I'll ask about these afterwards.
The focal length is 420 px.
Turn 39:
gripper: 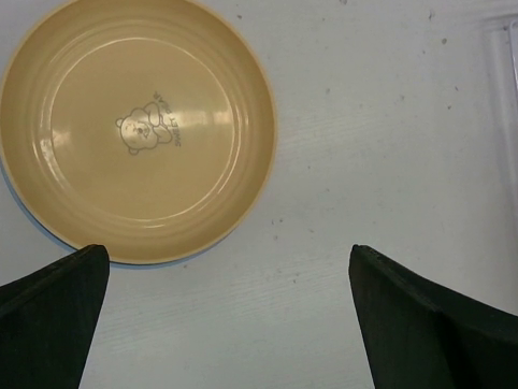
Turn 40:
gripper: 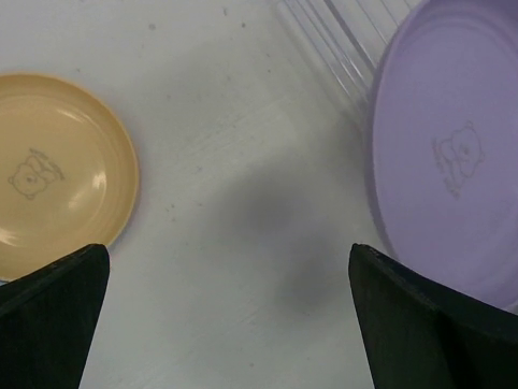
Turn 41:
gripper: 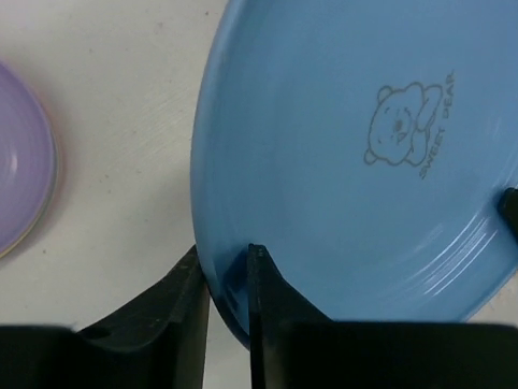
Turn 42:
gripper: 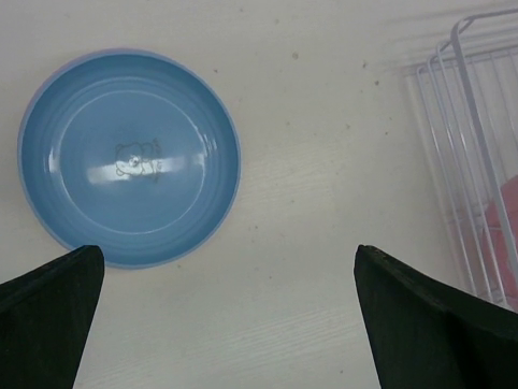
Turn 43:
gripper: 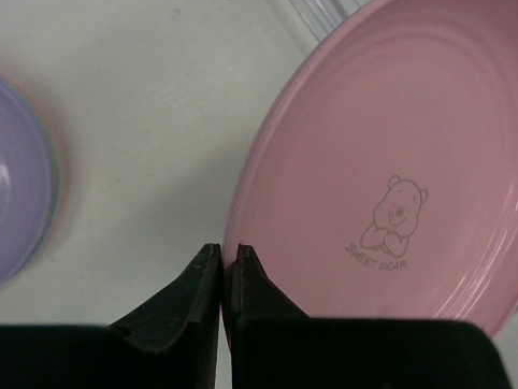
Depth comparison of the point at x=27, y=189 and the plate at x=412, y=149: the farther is the point at x=27, y=189.
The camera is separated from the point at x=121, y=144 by 37.7 centimeters.
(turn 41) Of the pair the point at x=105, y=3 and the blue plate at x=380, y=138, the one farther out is the point at x=105, y=3.
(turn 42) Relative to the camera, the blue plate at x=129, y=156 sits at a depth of 41.7 centimeters.
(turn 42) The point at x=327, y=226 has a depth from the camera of 48.8 centimeters.
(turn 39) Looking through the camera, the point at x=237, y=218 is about 32.7 centimeters away.
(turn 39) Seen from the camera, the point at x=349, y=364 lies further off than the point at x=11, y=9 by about 7.6 centimeters.
